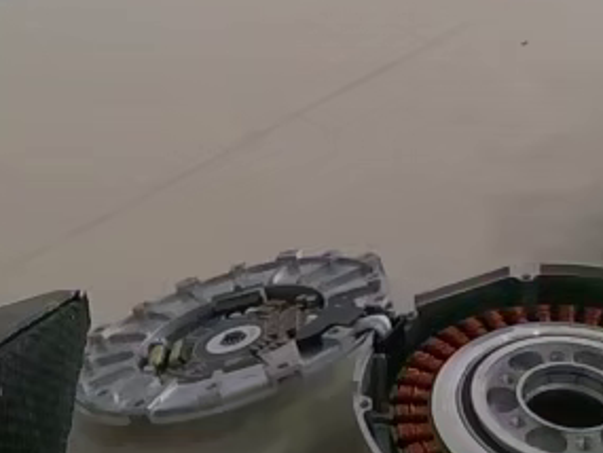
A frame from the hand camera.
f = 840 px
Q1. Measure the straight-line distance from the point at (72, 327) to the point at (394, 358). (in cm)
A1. My estimate is 12.3 cm.

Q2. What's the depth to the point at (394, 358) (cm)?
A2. I'd say 20.6 cm.

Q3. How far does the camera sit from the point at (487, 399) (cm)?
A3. It's about 17.9 cm away.

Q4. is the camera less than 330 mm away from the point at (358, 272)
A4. yes

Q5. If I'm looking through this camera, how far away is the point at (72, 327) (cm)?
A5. The point at (72, 327) sits about 9.4 cm away.

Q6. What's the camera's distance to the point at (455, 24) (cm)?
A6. 50.3 cm.

